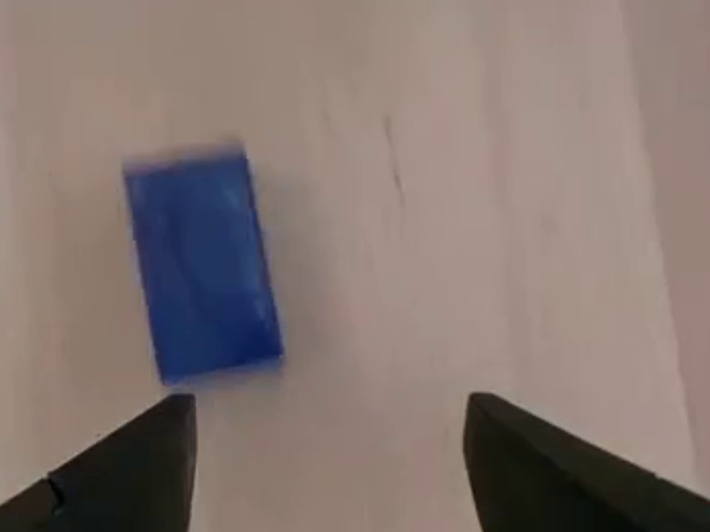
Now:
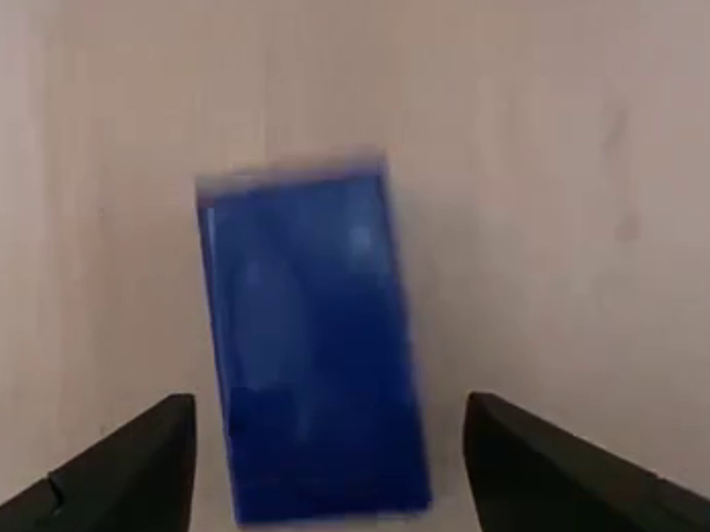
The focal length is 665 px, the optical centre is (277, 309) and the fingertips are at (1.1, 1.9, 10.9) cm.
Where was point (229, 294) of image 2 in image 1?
[155, 261]
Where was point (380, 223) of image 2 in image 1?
[248, 200]
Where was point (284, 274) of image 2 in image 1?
[190, 242]
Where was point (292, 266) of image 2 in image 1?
[195, 236]
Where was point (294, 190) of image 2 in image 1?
[191, 171]
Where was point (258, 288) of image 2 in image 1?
[173, 256]
